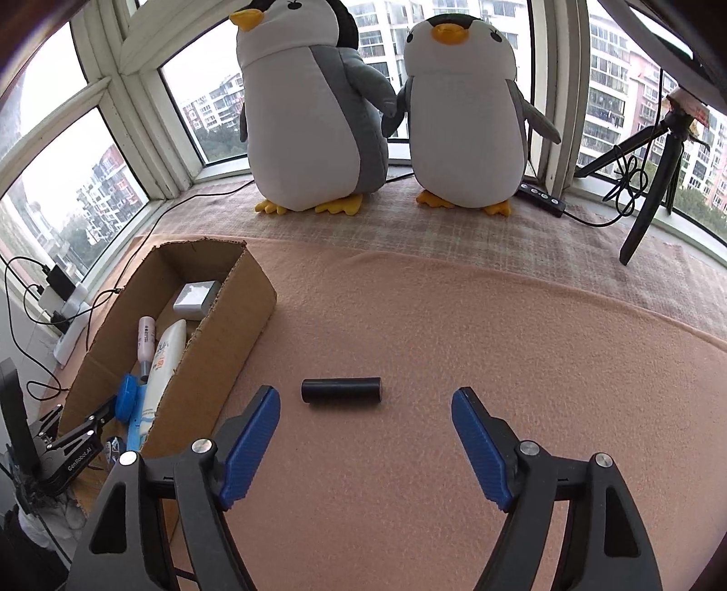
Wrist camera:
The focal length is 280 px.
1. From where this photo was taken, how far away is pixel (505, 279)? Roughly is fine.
212 mm
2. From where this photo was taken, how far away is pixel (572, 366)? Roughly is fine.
161 mm
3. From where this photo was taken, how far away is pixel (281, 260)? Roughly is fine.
275 mm
